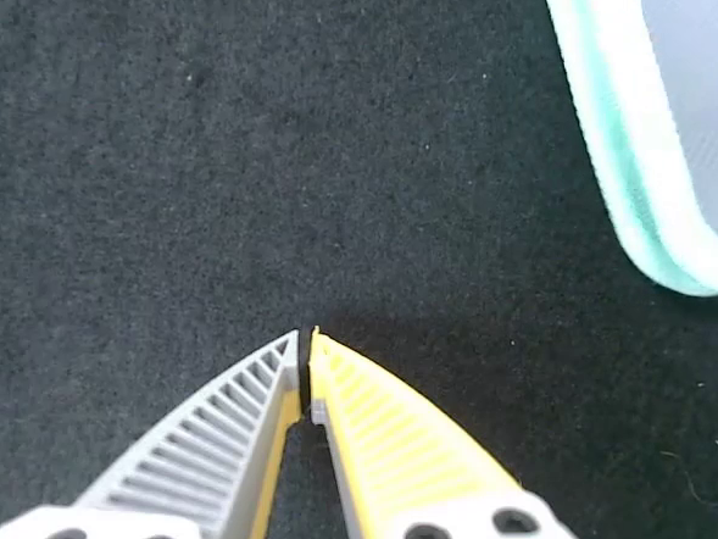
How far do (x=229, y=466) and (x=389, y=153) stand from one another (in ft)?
0.342

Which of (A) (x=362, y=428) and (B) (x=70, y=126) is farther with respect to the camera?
(B) (x=70, y=126)

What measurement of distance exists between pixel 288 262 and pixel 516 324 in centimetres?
6.8

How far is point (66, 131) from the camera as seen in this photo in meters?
0.160

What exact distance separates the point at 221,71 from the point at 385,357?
9.8cm

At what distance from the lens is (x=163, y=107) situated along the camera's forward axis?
0.163 metres

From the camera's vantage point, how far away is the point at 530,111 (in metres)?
0.167

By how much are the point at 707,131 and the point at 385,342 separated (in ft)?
0.366

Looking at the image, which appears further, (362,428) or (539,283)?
(539,283)

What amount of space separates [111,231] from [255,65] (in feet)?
0.214

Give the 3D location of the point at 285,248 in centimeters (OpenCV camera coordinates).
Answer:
(-2.1, -0.6, 16.2)

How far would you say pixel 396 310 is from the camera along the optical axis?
0.528 feet

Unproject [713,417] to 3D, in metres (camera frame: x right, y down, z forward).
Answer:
(0.100, 0.042, 0.161)

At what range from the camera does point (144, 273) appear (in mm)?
160

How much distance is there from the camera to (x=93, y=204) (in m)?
0.160

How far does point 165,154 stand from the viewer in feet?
0.533

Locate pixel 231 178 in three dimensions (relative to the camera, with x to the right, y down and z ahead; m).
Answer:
(-0.038, -0.027, 0.163)

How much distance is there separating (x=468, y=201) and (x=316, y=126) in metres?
0.051

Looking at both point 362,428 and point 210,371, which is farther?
point 210,371

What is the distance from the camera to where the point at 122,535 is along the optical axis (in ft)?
0.231

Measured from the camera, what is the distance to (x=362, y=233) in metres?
0.163
